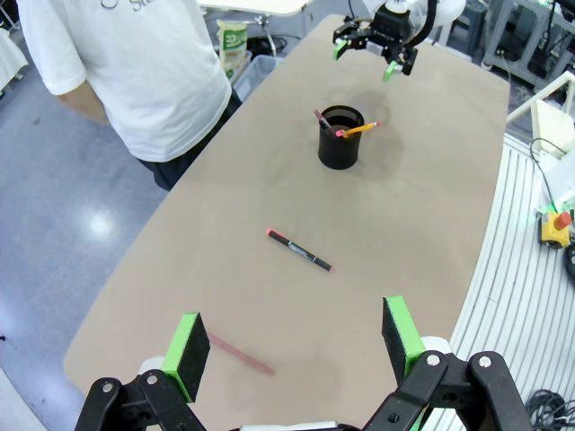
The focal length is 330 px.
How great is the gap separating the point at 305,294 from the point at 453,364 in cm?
45.8

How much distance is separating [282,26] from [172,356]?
277.9 cm

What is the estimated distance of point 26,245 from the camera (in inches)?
65.32

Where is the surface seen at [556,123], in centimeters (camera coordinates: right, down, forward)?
(105.3, -39.0, 93.6)

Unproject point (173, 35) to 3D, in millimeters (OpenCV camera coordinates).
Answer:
(-253, -407, 600)

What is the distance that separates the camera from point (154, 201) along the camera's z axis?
1.742 metres

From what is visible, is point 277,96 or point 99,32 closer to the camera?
point 99,32

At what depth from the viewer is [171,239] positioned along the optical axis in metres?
0.600

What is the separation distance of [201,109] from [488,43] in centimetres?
232.0

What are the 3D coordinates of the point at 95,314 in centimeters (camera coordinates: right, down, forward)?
(-37.9, 18.1, 54.0)

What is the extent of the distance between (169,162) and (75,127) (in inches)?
73.42

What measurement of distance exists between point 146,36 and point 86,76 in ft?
0.569

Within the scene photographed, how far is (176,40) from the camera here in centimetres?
61.4

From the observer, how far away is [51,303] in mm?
1502

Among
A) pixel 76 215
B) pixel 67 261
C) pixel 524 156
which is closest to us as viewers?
pixel 524 156

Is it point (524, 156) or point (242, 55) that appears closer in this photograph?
point (524, 156)

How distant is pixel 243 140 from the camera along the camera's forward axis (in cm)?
68.7

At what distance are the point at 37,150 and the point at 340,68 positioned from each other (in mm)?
2489

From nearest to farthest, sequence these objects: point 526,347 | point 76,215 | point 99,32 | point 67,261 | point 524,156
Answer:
point 99,32
point 526,347
point 524,156
point 67,261
point 76,215

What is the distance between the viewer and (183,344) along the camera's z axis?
115mm

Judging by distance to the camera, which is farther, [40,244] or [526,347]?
[40,244]

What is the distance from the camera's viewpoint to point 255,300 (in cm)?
54.5

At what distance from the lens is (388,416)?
0.246 ft
